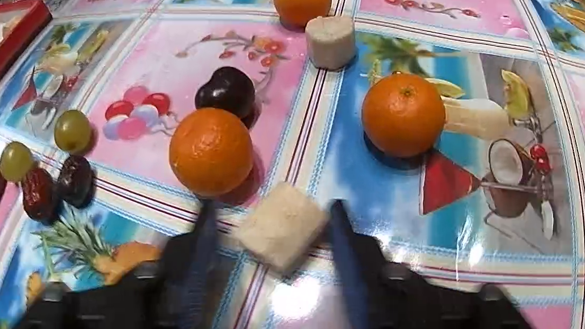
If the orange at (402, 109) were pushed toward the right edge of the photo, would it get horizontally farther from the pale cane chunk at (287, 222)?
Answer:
yes
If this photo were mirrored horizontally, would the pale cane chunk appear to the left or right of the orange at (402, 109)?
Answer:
right
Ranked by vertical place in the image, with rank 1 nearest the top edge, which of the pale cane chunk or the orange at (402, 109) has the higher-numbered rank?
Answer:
the pale cane chunk
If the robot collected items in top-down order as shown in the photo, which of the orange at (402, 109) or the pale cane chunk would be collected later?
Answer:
the pale cane chunk
